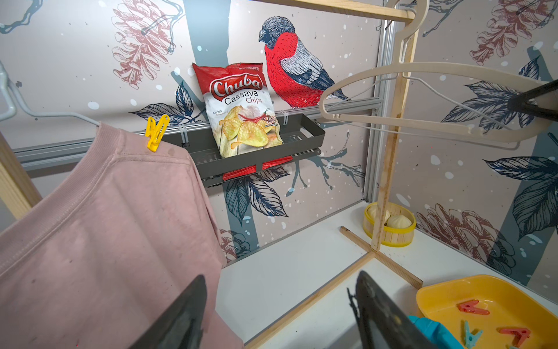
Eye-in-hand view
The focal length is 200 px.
**Question:** Shift needed to aim at the yellow clothespin, excluding any forward motion (mm)?
**Answer:** Left 170 millimetres / up 11 millimetres

**Question:** If the gripper were to line up with the pale pink t-shirt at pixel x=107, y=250, would it shift left or right?
**Answer:** Left

**Question:** If we only count the gripper's forward direction, how far is the yellow clothespin from the fingertips (mm)?
**Answer:** 202 millimetres

**Question:** Along the gripper's forward direction, how far do the fingertips have left to the pale pink t-shirt (mm)?
**Answer:** 77 millimetres

